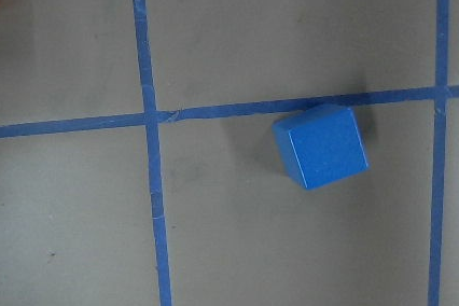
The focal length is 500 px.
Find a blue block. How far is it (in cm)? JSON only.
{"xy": [319, 140], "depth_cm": 36.2}
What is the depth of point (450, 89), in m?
0.41
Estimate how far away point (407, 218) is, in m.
0.43
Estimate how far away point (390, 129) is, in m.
0.41
